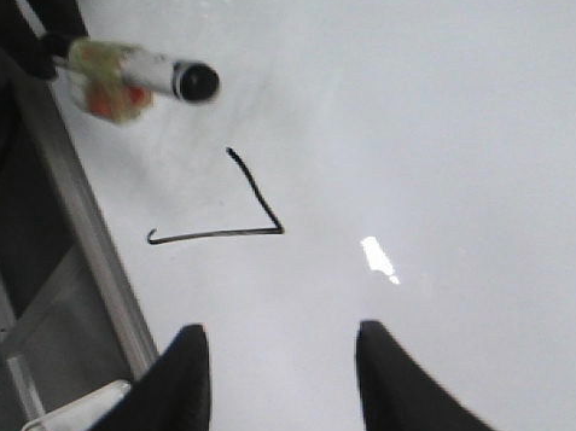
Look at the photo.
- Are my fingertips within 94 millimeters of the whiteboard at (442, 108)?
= No
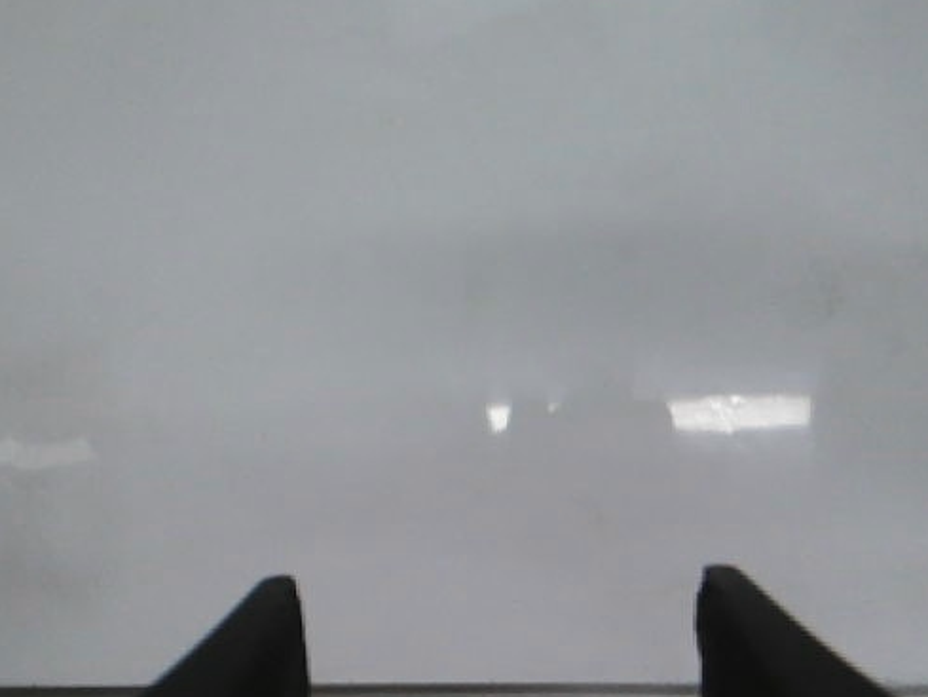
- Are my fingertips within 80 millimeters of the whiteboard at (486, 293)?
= No
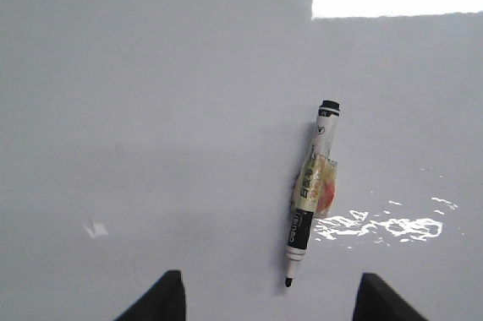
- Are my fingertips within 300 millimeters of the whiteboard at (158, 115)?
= Yes
